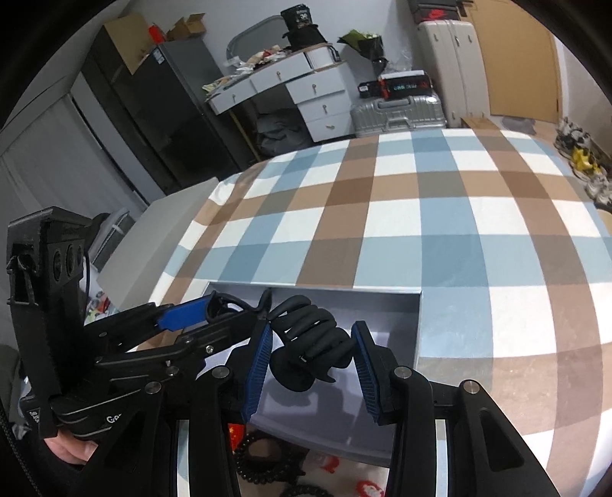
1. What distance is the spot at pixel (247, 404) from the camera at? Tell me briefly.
Around 6.5 cm.
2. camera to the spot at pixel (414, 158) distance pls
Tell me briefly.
Looks like 31.3 cm.
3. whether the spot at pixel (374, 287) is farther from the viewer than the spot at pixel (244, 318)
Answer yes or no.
Yes.
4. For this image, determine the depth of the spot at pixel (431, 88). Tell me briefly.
About 74.7 cm.
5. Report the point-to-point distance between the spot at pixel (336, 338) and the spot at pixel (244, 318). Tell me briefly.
Around 6.0 cm, point to point.
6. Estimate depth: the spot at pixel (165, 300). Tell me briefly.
Its depth is about 33.3 cm.
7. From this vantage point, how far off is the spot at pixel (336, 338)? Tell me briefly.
Looks like 11.0 cm.
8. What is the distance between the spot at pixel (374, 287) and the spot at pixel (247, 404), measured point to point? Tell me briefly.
Approximately 16.5 cm.
